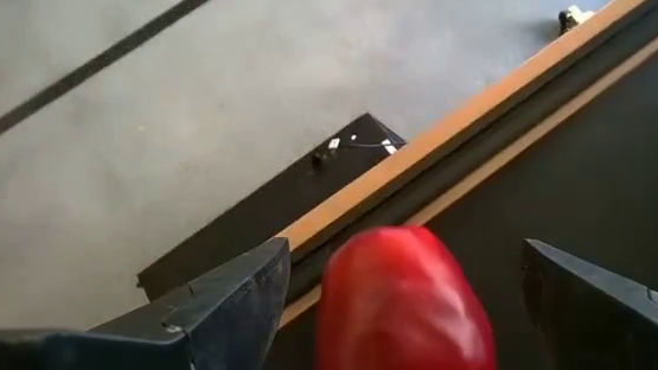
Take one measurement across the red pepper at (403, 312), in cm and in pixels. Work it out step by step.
Physical size ≈ 6.3 cm
Opposite edges: (319, 312), (484, 312)
Size in pixels = 484 - 319 = 165 px
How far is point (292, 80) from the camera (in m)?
1.28
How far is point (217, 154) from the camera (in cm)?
123.3
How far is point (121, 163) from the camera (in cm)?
126.8
